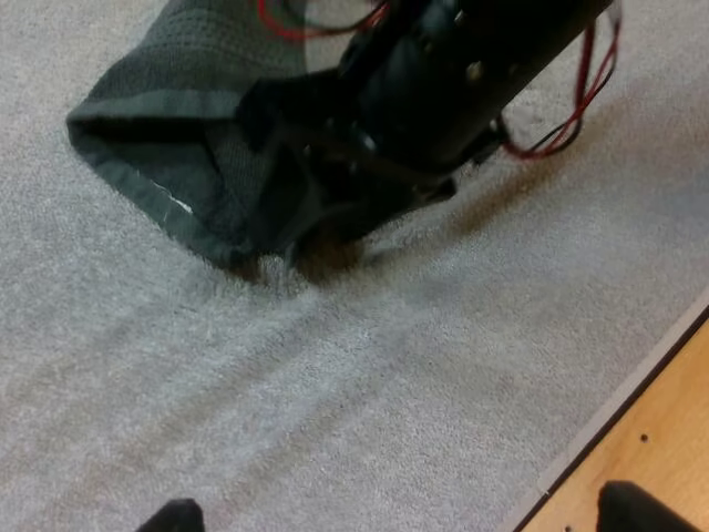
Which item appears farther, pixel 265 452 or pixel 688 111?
pixel 688 111

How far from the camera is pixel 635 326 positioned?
413 millimetres

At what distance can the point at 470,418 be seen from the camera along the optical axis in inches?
14.71

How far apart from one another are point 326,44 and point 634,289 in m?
0.254

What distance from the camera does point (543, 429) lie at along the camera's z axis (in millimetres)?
377

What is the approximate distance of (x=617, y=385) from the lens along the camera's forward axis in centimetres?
39.3

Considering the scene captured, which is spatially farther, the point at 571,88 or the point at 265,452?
the point at 571,88

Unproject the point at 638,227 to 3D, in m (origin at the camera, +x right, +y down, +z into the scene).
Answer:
(0.176, -0.033, 0.444)

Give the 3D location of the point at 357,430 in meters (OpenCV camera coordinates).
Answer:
(-0.007, 0.081, 0.360)

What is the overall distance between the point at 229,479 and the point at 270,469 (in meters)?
0.021

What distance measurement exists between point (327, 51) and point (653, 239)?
0.246 meters

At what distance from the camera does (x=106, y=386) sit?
13.68 inches

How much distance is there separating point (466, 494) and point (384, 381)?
0.073 meters

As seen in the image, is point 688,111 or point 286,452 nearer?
point 286,452

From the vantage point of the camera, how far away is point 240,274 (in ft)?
1.256

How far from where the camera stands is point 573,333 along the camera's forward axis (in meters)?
0.405

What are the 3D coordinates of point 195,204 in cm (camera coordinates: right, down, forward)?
(-9.9, -4.2, 38.2)

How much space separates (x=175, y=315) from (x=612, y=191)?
288 millimetres

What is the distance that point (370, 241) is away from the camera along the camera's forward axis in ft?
1.334

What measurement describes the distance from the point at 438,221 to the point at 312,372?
0.125m

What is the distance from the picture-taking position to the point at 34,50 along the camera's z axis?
0.418 metres
